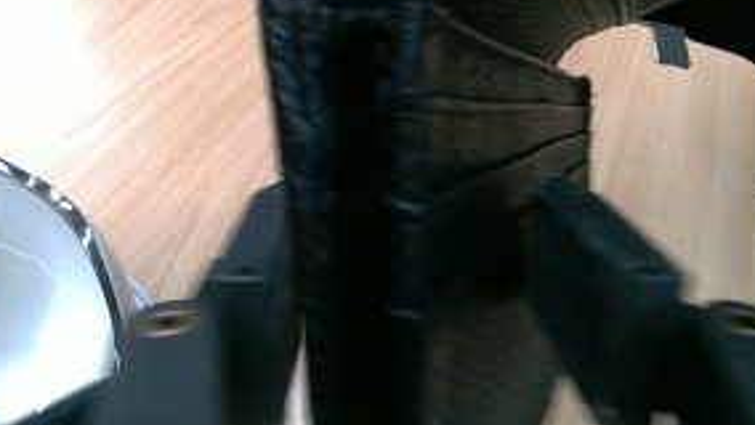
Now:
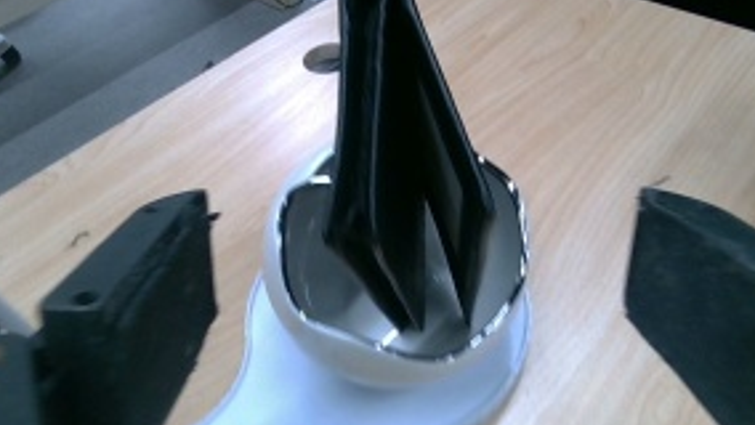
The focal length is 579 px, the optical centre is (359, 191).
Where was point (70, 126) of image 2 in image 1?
out of view
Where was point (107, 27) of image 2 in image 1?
out of view
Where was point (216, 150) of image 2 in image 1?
out of view
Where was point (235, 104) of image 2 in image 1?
out of view
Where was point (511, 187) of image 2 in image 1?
[87, 230]
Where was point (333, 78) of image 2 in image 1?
out of view
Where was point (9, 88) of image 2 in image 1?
out of view
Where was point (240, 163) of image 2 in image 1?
out of view
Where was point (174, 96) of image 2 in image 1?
out of view
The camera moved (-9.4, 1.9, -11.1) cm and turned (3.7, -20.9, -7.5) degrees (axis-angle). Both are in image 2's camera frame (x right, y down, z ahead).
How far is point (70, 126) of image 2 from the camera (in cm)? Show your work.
Match in image 1: out of view, so can't triangulate
Depth: about 146.5 cm
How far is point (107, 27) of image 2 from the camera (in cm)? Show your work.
Match in image 1: out of view, so can't triangulate
Depth: about 177.6 cm
